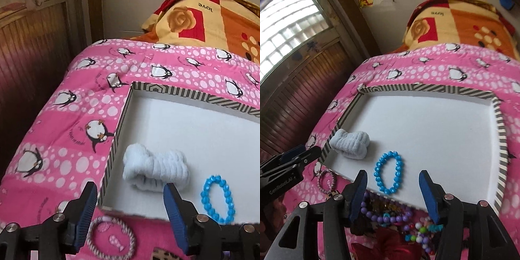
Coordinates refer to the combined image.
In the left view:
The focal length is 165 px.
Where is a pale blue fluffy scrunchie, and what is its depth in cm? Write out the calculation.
Position in the image: (155, 165)
Opposite edges: (123, 164), (189, 176)
Span in pixels = √((189 − 123)² + (176 − 164)²) = 67 px
True span ≈ 7.8 cm
Distance = focal length × true span / span in pixels = 165 × 7.8 / 67 = 19.2 cm
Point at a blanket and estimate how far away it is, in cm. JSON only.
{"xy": [57, 138], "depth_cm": 24.6}
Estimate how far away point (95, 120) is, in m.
0.272
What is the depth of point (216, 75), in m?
0.349
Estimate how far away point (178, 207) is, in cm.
8.7
